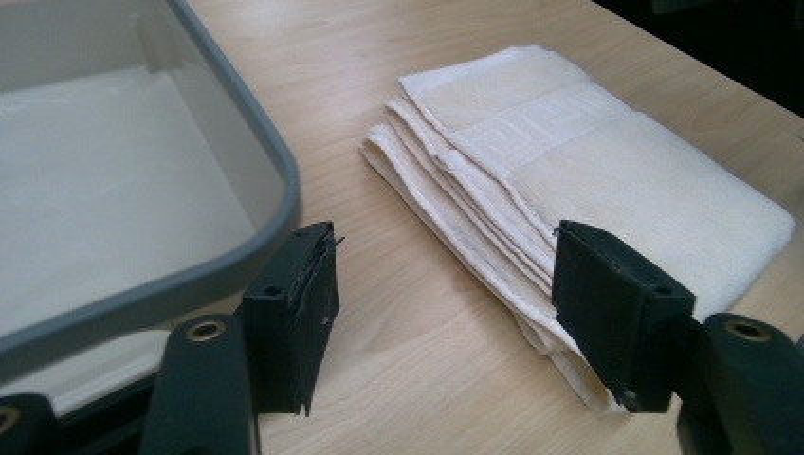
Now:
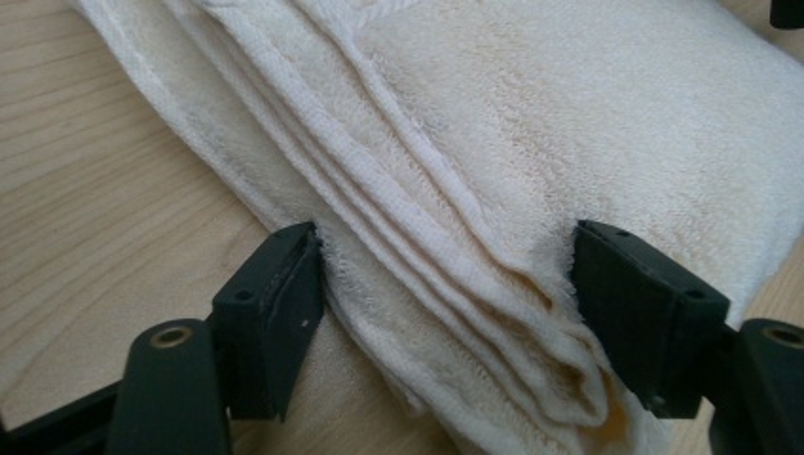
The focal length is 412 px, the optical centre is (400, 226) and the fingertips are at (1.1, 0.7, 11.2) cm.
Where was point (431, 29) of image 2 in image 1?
[541, 172]
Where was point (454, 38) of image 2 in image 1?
[554, 178]
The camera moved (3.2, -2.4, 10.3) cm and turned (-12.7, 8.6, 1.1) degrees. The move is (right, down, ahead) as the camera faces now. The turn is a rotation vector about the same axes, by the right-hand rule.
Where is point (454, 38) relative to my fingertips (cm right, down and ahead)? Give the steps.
In image 1: (554, 178)
Lens distortion: too large to triangulate
Depth by eye ≈ 10.3 cm
Right of the camera = (x - centre x) × depth / focal length = (454 - 400) × 10.3 / 412 = 1.4 cm
Down from the camera = (y - centre y) × depth / focal length = (38 - 226) × 10.3 / 412 = -4.7 cm
Offset = (right, down, depth) - fingertips = (1.4, -4.7, 10.3) - (1.1, 0.7, 11.2) = (0.3, -5.4, -0.9) cm
Would the fingertips close on that exact spot? no
